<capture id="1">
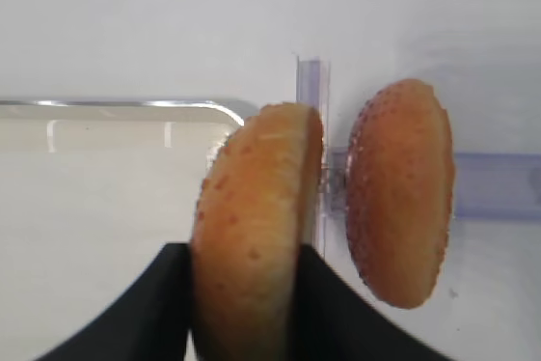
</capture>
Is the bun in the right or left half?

right

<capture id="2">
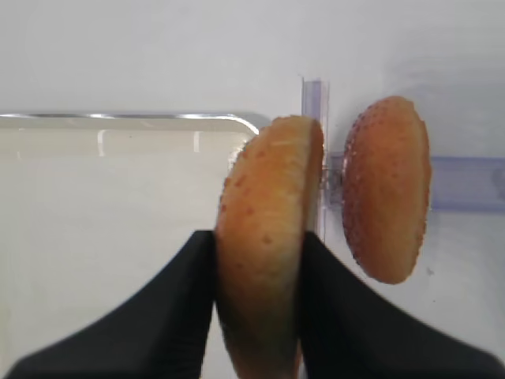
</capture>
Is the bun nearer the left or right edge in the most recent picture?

right

